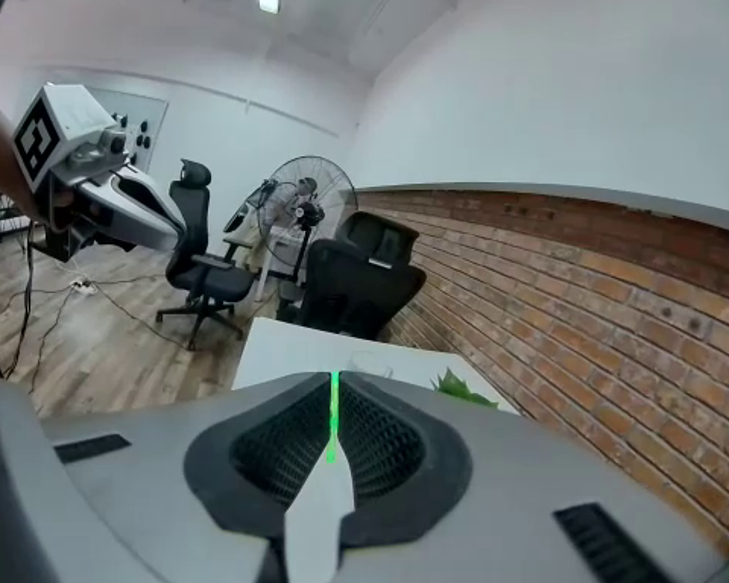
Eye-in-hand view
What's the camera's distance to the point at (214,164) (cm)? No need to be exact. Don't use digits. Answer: two hundred seventeen centimetres
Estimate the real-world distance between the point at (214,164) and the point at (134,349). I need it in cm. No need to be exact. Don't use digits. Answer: two hundred thirty centimetres
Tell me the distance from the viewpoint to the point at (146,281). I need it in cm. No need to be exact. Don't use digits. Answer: one hundred sixty centimetres
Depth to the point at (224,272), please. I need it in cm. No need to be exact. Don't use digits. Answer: one hundred forty-five centimetres
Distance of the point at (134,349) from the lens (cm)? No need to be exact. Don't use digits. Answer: one hundred centimetres
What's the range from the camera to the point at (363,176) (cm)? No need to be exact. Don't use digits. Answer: two hundred three centimetres
